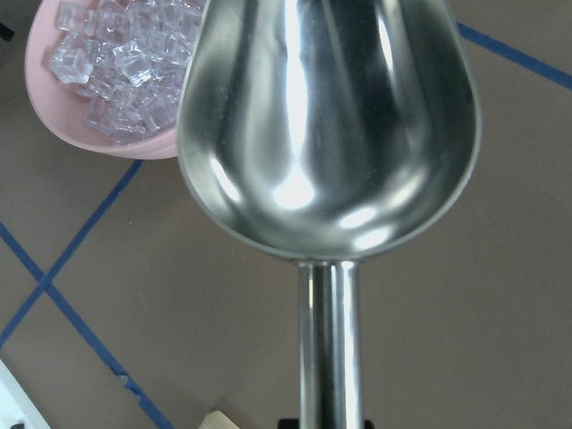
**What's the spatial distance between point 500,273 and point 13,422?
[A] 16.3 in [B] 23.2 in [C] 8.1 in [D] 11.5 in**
[A]

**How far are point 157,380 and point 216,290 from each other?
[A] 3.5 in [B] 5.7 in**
[A]

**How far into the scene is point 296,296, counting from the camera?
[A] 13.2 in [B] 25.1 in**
[A]

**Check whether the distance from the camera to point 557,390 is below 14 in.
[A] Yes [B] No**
[A]

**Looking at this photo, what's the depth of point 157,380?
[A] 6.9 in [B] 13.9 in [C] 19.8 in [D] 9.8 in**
[B]

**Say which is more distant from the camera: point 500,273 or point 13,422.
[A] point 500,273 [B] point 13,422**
[B]

